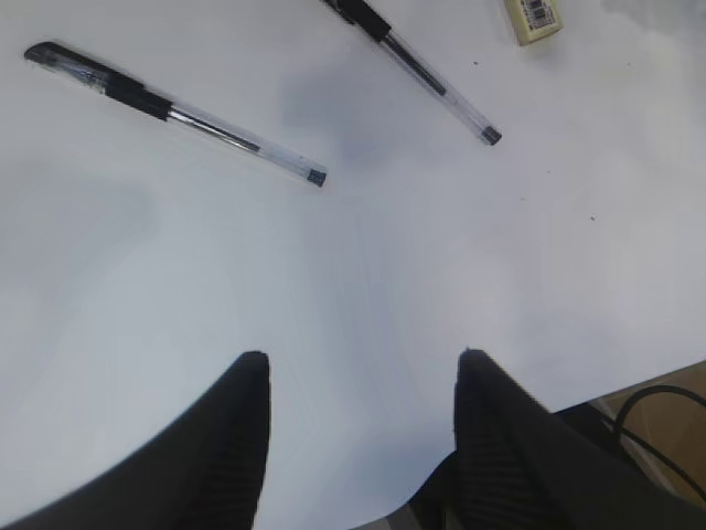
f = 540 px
Q1. Alignment to the pen near (52, 55), two components please: lateral and vertical. No need to be exact.
A1. left by 6 in, up by 3 in

Q2. how much further does the gripper need to advance to be level with the pen near (52, 55)
No need to be exact.
A2. 7 in

